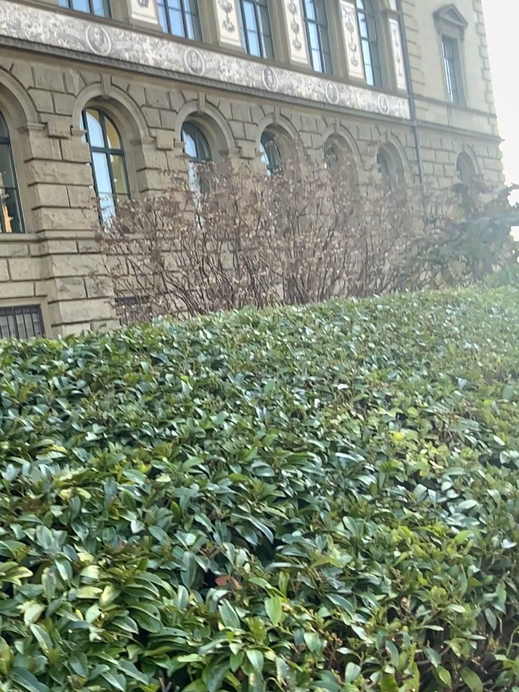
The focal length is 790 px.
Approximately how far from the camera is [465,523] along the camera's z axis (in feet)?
6.77

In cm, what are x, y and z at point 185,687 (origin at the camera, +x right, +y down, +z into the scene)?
(-13, 62, 141)

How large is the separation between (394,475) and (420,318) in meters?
1.54

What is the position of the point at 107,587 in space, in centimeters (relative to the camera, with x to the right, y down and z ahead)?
(-30, 48, 157)

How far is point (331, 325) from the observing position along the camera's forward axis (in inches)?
126

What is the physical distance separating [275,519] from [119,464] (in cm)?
41

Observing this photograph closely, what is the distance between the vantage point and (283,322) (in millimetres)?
3181

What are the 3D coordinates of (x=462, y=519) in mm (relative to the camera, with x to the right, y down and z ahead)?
(533, 458, 2082)

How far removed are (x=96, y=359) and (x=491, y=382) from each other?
1.56 meters

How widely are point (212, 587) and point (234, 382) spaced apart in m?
0.90

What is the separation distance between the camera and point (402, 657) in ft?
5.49

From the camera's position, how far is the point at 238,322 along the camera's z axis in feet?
10.5

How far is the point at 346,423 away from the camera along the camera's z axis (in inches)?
96.0

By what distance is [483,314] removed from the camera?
3961 mm

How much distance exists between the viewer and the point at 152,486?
190cm

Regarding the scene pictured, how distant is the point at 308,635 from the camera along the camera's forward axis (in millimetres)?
1553
